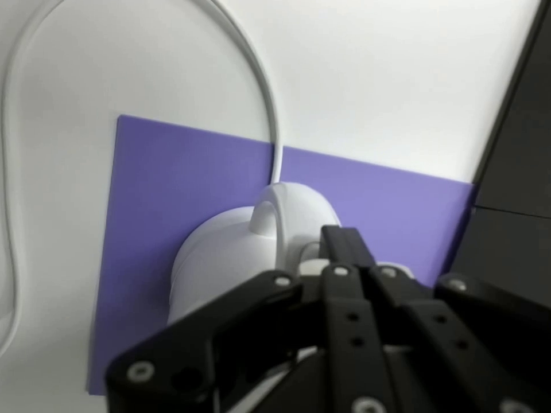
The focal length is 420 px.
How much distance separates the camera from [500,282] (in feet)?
1.288

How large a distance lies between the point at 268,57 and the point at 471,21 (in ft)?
0.499

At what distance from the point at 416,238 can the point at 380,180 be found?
0.066 metres

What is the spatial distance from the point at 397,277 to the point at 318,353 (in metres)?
0.041

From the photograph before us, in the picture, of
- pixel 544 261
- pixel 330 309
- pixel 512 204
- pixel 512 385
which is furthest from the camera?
pixel 544 261

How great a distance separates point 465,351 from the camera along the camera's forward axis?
0.088 metres

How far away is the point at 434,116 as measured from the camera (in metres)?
0.335

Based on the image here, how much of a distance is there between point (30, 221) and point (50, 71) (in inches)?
4.50

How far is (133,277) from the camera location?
346 mm

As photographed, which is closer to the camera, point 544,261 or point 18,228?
point 18,228

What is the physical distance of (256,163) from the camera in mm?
327

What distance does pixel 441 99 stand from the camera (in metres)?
0.331

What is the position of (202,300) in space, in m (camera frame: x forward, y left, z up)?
(0.253, 0.044, -0.057)

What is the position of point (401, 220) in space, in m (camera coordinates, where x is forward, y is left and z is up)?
(0.361, -0.107, -0.012)

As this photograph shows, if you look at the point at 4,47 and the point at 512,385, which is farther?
the point at 4,47

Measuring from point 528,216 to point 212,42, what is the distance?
0.991 feet

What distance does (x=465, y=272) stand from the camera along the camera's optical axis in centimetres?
38.4

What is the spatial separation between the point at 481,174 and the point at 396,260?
0.332ft

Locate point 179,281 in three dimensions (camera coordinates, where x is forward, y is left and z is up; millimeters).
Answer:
(299, 68, -54)

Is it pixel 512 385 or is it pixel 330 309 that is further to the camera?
pixel 330 309

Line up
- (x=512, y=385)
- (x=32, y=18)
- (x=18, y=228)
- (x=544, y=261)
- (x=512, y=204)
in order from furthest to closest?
(x=544, y=261) > (x=512, y=204) > (x=18, y=228) > (x=32, y=18) > (x=512, y=385)

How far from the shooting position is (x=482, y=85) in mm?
332

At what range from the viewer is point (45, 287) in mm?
338
